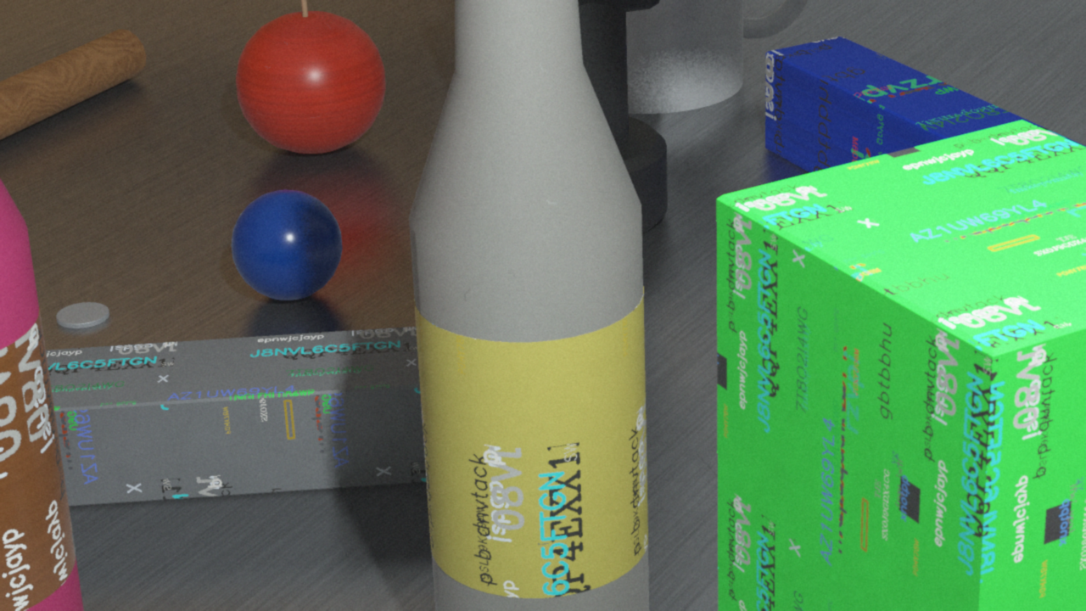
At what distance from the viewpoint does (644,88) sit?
1024 mm

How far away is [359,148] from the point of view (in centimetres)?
100.1

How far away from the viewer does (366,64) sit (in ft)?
3.188

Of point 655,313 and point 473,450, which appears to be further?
point 655,313

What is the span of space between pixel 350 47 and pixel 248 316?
178 millimetres

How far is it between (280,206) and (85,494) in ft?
0.541

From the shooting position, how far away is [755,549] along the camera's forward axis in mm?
400

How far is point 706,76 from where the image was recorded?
1029 millimetres

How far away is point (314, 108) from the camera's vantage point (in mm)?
962

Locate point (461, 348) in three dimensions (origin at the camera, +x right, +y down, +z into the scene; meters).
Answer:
(-0.020, 0.011, 0.550)

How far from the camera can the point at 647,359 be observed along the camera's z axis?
792mm

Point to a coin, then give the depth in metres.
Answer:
(82,315), 0.840 metres

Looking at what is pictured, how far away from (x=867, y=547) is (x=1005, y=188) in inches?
2.68

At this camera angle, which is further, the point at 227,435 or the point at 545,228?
the point at 227,435

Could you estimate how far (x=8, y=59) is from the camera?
114.0cm

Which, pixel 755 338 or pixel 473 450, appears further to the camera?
pixel 473 450

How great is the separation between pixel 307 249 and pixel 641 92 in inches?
9.94

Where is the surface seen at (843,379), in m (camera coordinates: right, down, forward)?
(0.050, 0.012, 0.360)
